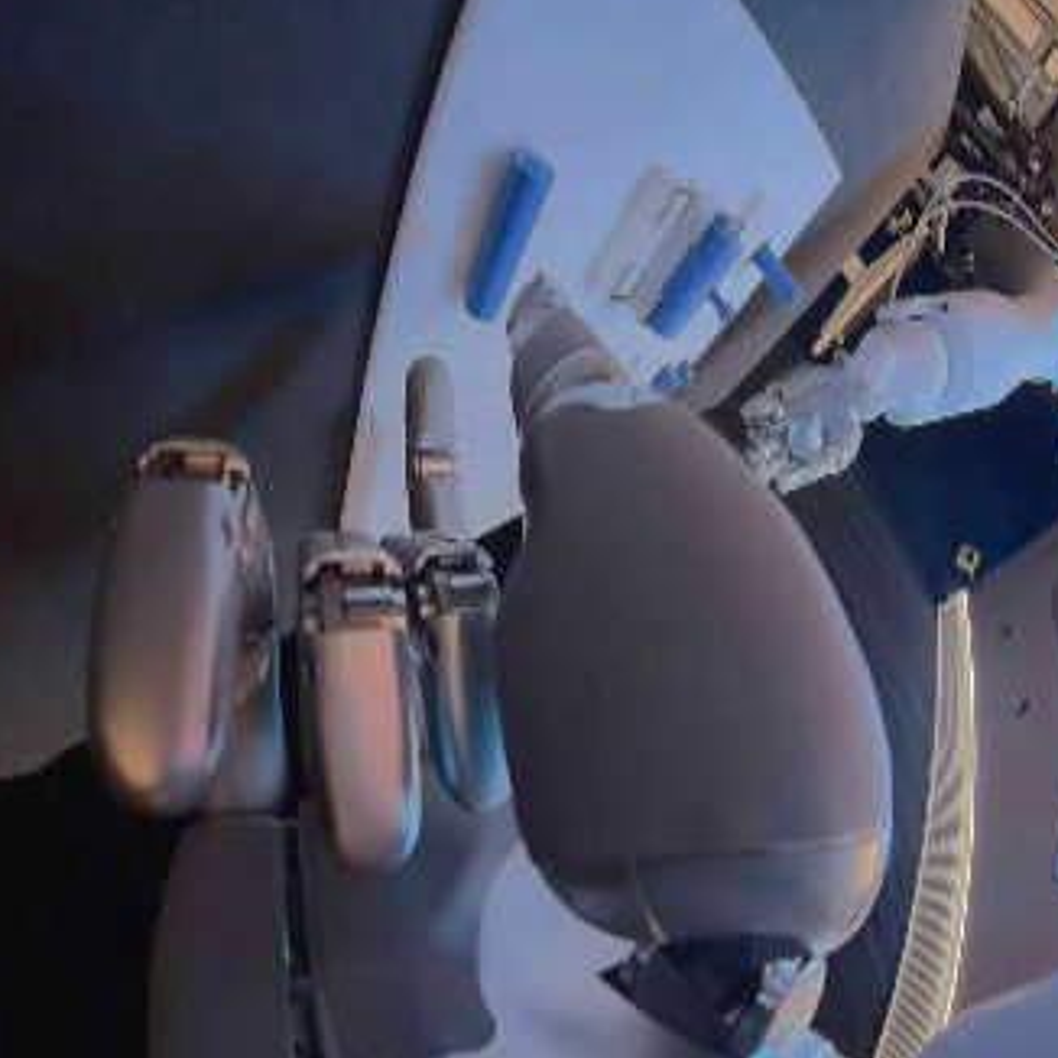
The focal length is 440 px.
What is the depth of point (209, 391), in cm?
11.8
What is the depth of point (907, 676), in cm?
157.4
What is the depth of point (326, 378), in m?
0.150
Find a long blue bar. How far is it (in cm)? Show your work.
Location: (507, 235)
Opposite edges: (478, 315), (536, 153)
Apparent size = sqrt((536 - 478)^2 + (315 - 153)^2) = 172 px
Actual size ≈ 4.9 cm
Distance from the camera = focal length * actual size / apparent size = 440 * 4.9 / 172 = 12.5 cm
